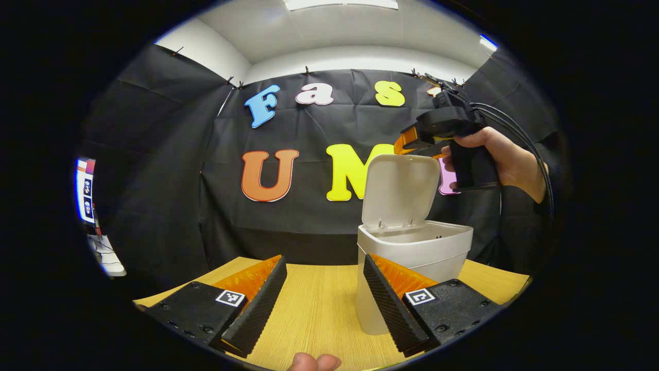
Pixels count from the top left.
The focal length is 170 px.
Q: The wooden desktop located at 319,309 or pixel 312,201, which one's closer?
A: the wooden desktop located at 319,309
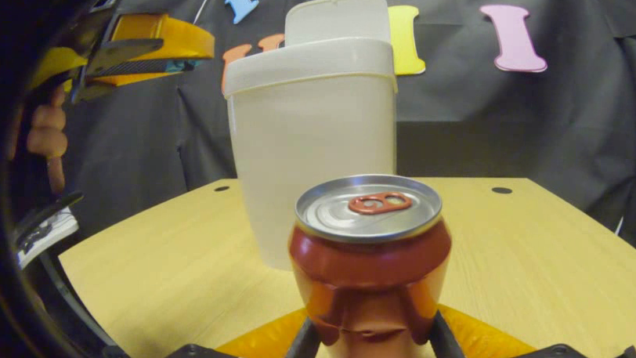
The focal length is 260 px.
Q: Pixel 196,136 or the white bin located at 312,150, which one's closer?
A: the white bin located at 312,150
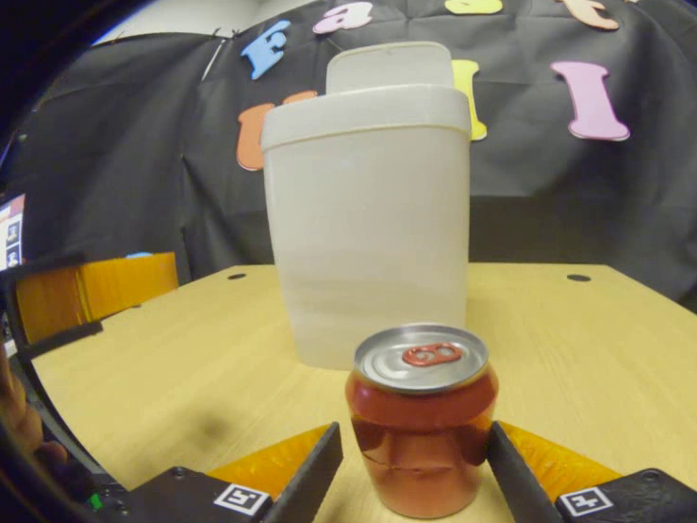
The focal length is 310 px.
Q: Pixel 503,253 or the pop can located at 422,417, which one's closer?
A: the pop can located at 422,417
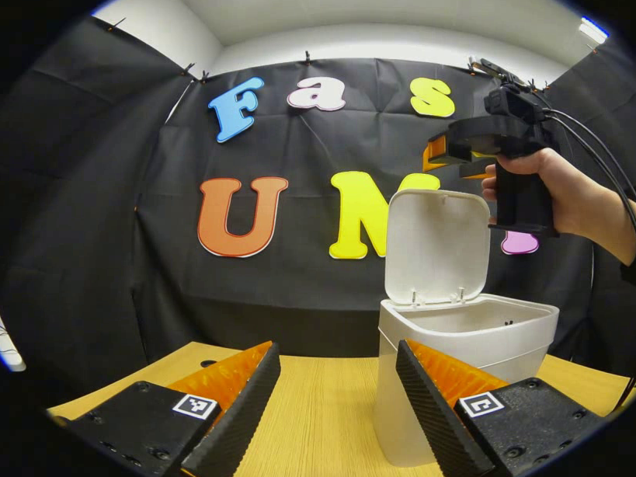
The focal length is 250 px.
Q: Pixel 239,228 or the counter located at 321,423, which one's closer?
A: the counter located at 321,423
